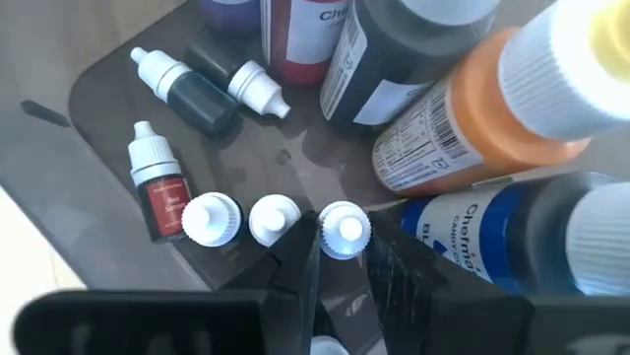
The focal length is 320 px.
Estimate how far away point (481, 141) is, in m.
0.07
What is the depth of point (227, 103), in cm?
13.4
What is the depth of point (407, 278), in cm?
7.3
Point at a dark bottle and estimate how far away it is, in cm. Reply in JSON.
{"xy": [160, 182], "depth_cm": 12.2}
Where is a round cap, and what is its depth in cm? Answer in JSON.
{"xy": [204, 225], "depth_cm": 9.4}
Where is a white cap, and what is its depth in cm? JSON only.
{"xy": [254, 89], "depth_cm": 13.1}
